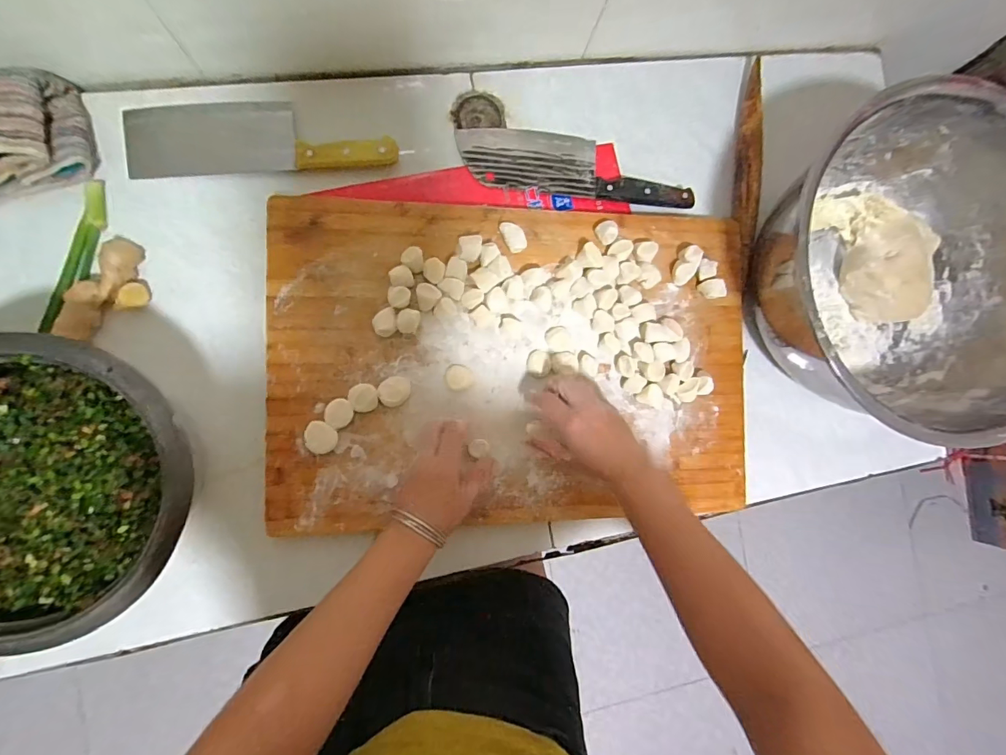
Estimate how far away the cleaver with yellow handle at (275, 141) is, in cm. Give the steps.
Endpoints: (125, 154), (395, 141)
Actual size ≈ 31.1 cm
Size in the image = √((395 − 125)² + (154 − 141)²) = 270 px
Focal length ≈ 440 px
Distance = focal length × actual size / size in the image = 440 × 31.1 / 270 = 50.7 cm
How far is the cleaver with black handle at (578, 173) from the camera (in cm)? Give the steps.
Endpoints: (462, 162), (692, 190)
Actual size ≈ 28.9 cm
Size in the image = √((692 − 462)² + (190 − 162)²) = 232 px
Distance = focal length × actual size / size in the image = 440 × 28.9 / 232 = 54.8 cm
